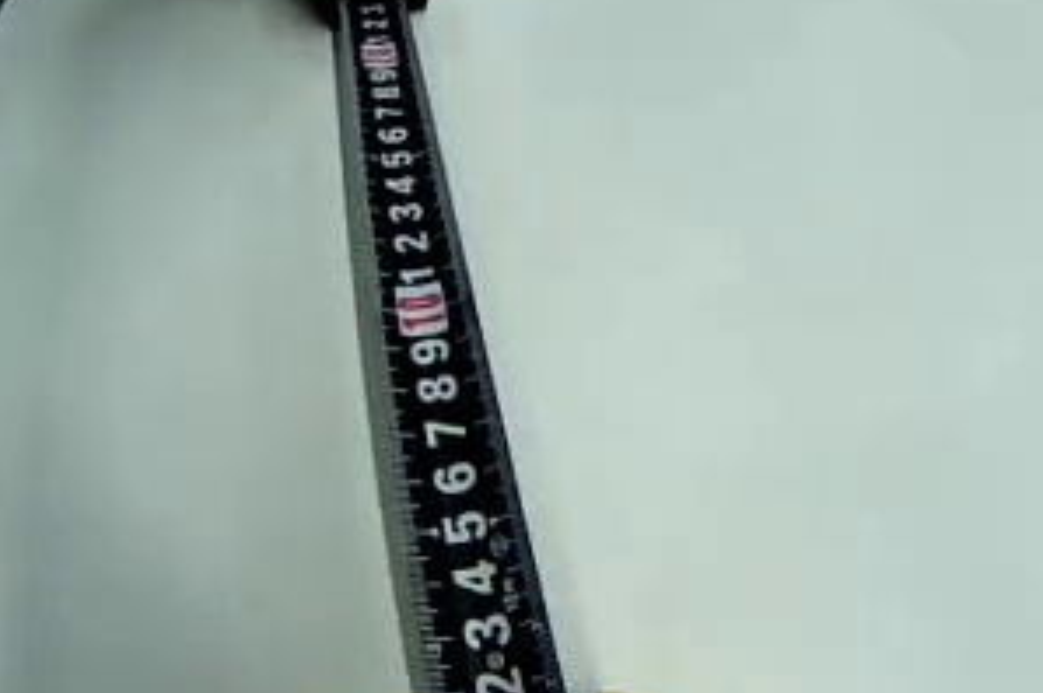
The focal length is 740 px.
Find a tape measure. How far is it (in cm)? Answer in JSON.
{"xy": [484, 663], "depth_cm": 12.3}
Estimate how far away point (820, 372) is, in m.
0.163
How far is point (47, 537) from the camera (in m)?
0.149
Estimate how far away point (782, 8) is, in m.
0.242
